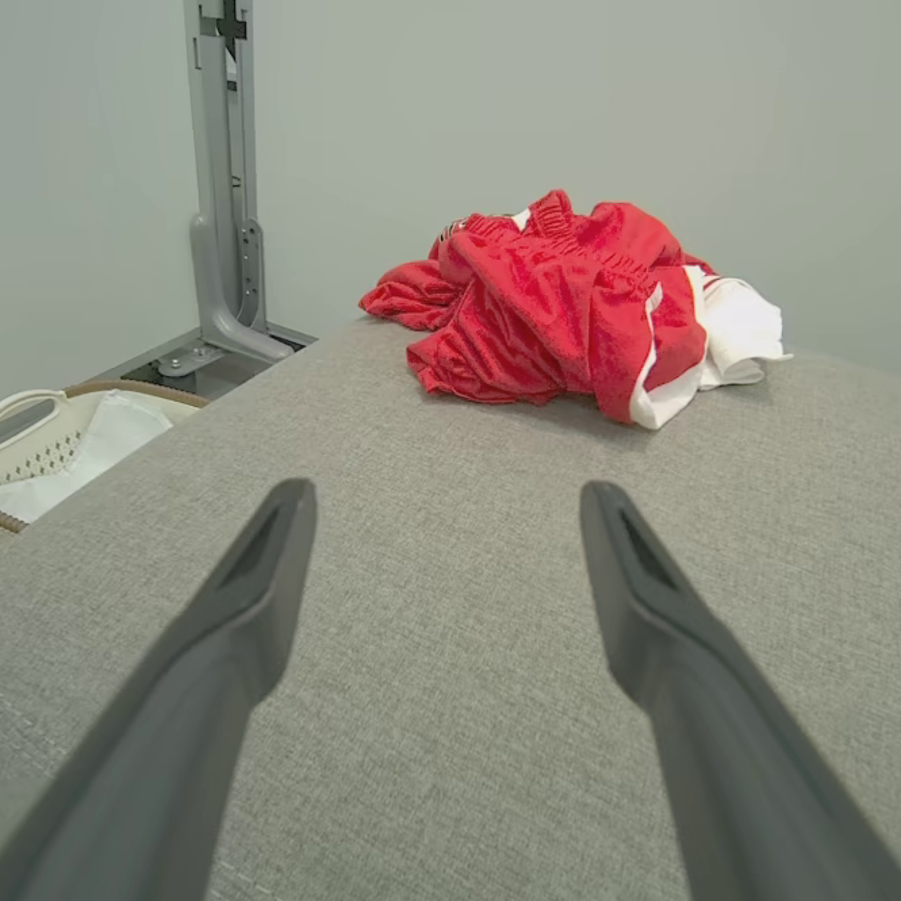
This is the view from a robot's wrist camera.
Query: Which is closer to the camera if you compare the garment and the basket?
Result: the garment
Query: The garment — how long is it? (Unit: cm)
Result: 25.8 centimeters
